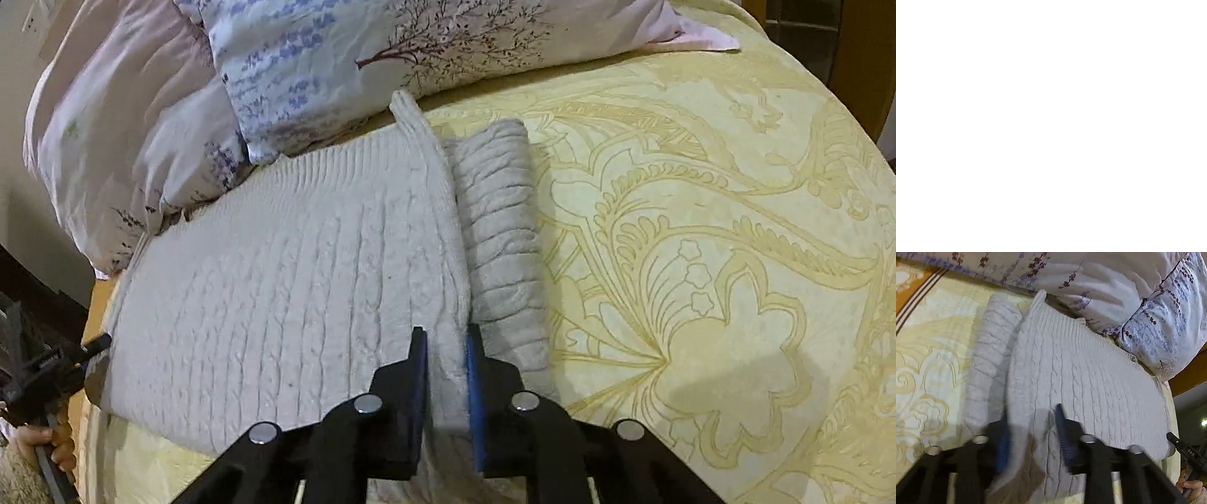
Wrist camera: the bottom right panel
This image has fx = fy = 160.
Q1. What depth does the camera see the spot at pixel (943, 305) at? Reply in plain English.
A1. The spot at pixel (943, 305) sits about 12.8 cm away.

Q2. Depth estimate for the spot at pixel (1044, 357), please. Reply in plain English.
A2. 16.3 cm from the camera.

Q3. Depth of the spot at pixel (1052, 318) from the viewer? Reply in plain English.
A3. The camera is 20.7 cm from the spot at pixel (1052, 318).

